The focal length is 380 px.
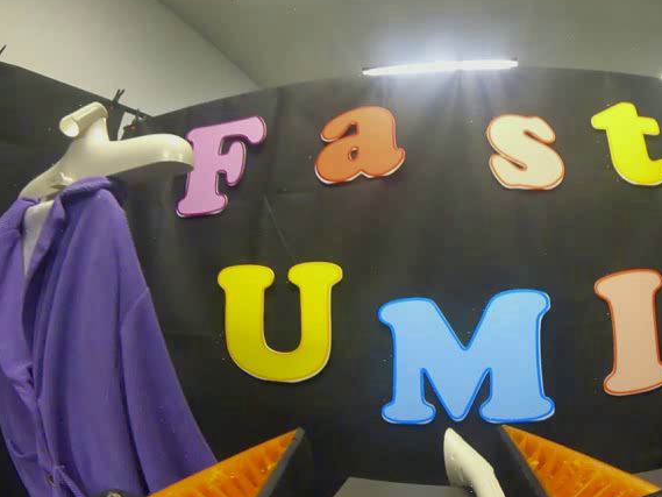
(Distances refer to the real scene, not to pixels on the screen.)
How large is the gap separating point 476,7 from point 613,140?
1.802 m

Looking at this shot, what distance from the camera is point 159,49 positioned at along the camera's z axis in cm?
183.5

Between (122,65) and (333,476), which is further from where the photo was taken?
(122,65)

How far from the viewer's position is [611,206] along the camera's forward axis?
0.628 metres

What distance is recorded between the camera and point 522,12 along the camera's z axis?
1.687 metres

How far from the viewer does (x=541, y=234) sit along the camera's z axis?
0.682 meters

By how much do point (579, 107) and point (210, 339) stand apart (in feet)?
3.646

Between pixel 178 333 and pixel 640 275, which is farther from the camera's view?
pixel 178 333

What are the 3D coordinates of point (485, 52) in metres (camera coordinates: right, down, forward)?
(0.990, -1.593, 2.171)

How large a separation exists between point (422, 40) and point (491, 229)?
85.42 inches

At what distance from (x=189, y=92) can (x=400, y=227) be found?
6.497 feet

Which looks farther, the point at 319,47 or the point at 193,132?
the point at 319,47

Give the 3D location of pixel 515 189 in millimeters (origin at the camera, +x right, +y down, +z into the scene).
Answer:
(388, -152, 737)

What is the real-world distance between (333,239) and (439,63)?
2.280 metres

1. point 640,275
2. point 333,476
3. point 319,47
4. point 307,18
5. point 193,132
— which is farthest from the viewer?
point 319,47

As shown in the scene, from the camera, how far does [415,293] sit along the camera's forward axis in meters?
0.757

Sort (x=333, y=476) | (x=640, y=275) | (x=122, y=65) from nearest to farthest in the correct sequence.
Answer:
(x=640, y=275) → (x=333, y=476) → (x=122, y=65)

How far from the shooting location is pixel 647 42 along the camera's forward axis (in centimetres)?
148.5

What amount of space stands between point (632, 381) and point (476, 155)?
0.651 metres

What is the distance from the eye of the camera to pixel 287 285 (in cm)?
85.8

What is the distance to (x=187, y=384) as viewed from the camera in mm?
835

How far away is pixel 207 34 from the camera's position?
7.305ft

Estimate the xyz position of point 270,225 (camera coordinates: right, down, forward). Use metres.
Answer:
(-0.149, -0.065, 0.923)
